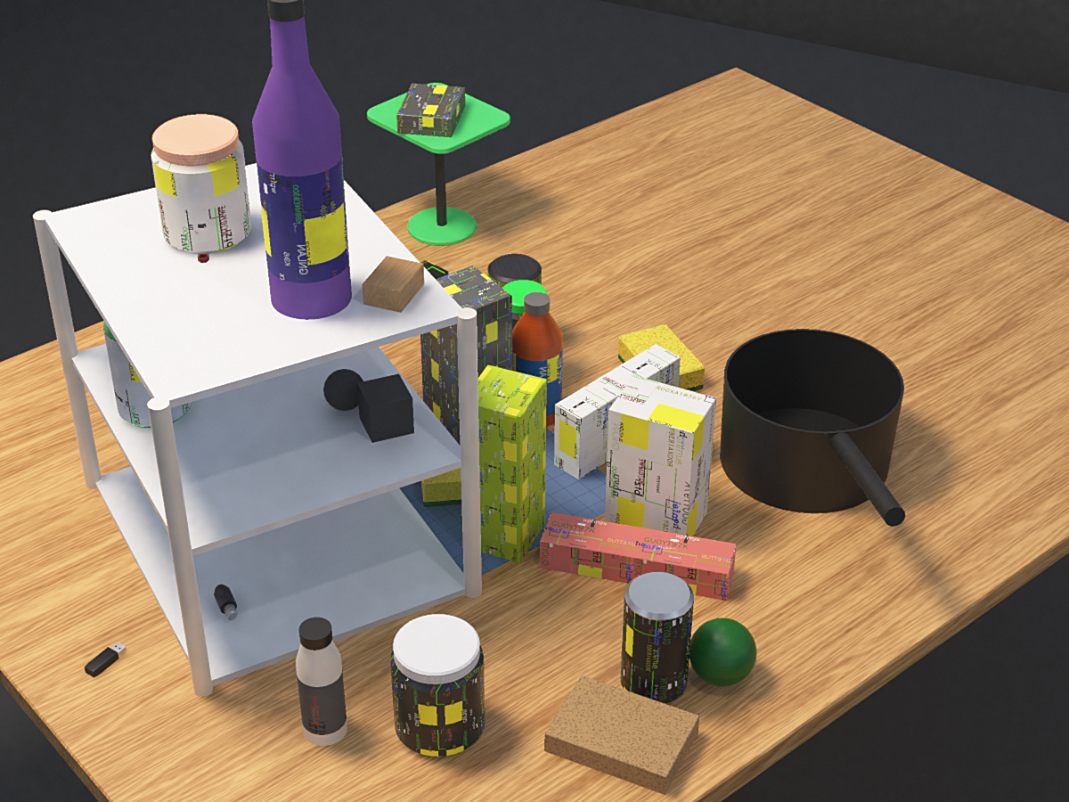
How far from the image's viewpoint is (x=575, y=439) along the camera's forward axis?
192.3 centimetres

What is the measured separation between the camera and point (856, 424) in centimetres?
203.3

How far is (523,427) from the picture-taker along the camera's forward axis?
173.8cm

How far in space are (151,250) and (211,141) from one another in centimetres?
13.2

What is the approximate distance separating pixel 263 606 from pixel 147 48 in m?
3.070

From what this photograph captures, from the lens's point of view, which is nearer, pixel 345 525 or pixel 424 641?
pixel 424 641

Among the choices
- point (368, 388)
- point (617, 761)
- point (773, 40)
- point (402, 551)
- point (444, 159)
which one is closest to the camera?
point (617, 761)

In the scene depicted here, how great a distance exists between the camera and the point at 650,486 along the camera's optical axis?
6.003 feet

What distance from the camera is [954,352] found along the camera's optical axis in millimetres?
2161

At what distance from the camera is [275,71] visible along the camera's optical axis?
146.6 centimetres

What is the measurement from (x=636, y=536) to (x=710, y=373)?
37.1 cm

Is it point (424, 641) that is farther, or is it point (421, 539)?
point (421, 539)

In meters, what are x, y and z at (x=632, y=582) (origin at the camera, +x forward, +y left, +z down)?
(1.637, -0.093, 0.173)

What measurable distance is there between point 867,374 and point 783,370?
0.099 metres

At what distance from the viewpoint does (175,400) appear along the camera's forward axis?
1487 millimetres

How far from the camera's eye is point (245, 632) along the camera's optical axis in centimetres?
174.1

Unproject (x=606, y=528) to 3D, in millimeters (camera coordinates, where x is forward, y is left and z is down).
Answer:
(1826, -76, 136)
